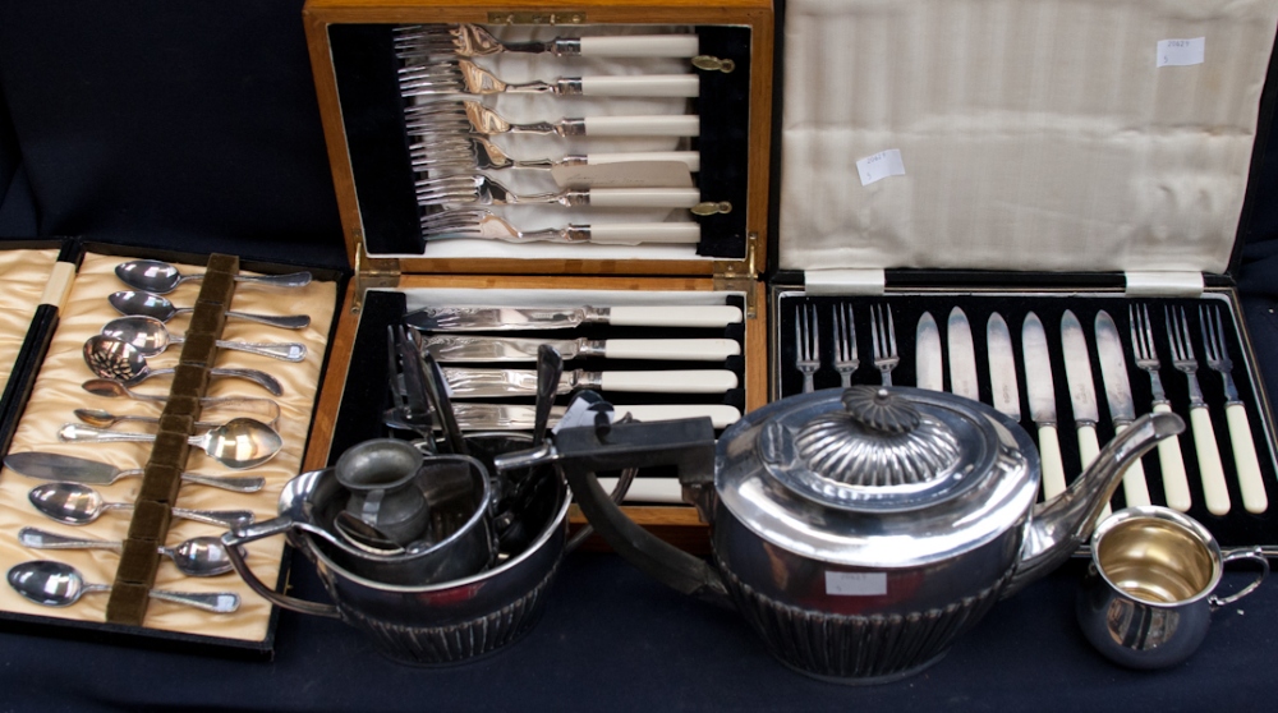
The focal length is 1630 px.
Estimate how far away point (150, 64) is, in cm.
100.2
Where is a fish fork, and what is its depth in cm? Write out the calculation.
Location: (556, 46)
Edge pixels: (395, 41), (697, 49)
Span in the image = √((697 − 395)² + (49 − 41)²) = 302 px
Actual span ≈ 17.1 cm
Depth = focal length × actual span / span in the image = 1630 × 17.1 / 302 = 92.3 cm
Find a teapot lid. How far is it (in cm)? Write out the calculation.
Location: (877, 473)
Edge pixels: (716, 473), (1038, 475)
Span in the image = √((1038 − 716)² + (475 − 473)²) = 322 px
Actual span ≈ 14.5 cm
Depth = focal length × actual span / span in the image = 1630 × 14.5 / 322 = 73.4 cm
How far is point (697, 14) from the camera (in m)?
0.895
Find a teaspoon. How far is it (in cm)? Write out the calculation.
Location: (93, 506)
Edge pixels: (27, 498), (252, 521)
Span in the image = √((252 − 27)² + (521 − 498)²) = 226 px
Actual span ≈ 12.4 cm
Depth = focal length × actual span / span in the image = 1630 × 12.4 / 226 = 89.4 cm
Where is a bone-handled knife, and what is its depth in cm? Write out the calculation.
Location: (568, 317)
Edge pixels: (404, 320), (739, 314)
Span in the image = √((739 − 404)² + (320 − 314)²) = 335 px
Actual span ≈ 19.9 cm
Depth = focal length × actual span / span in the image = 1630 × 19.9 / 335 = 96.8 cm
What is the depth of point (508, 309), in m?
0.976
